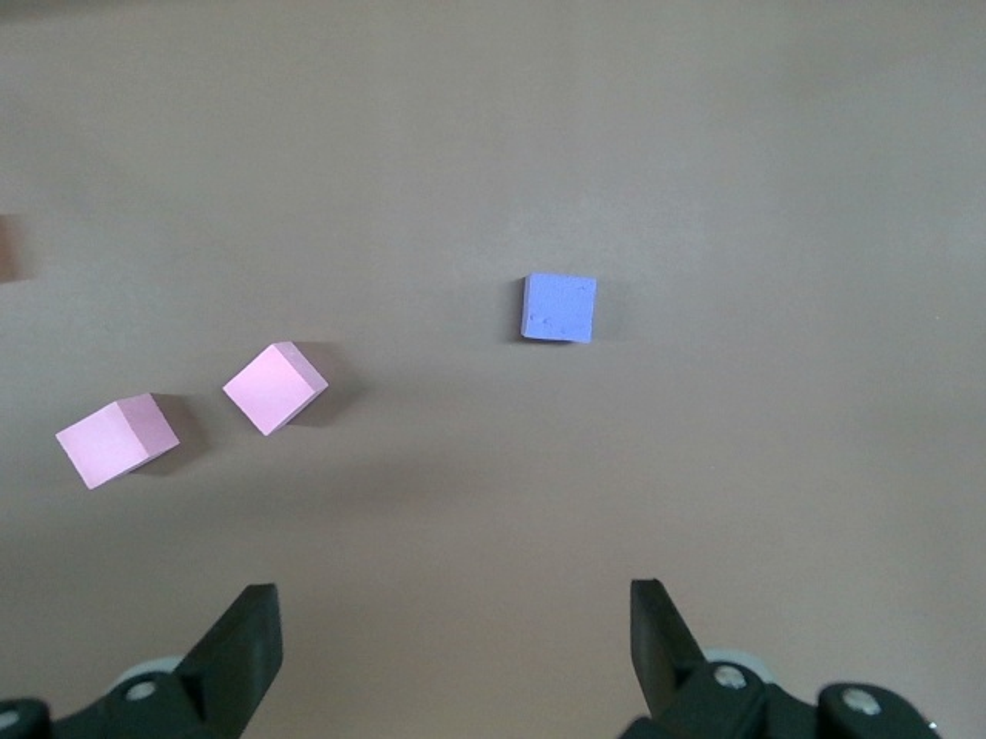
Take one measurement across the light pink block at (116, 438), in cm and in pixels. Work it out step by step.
True span ≈ 6.0 cm
Edges: (101, 410), (133, 468)
Span in the image = √((133 - 101)² + (468 - 410)²) = 66 px
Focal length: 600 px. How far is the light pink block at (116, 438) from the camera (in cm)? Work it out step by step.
Distance from the camera = focal length · true span / span in the image = 600 · 6.0 / 66 = 54.5 cm
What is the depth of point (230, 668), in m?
0.121
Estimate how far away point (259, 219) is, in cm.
58.1
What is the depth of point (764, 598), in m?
0.637
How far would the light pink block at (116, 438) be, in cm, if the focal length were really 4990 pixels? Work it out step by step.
Distance from the camera = focal length · true span / span in the image = 4990 · 6.0 / 66 = 453.6 cm
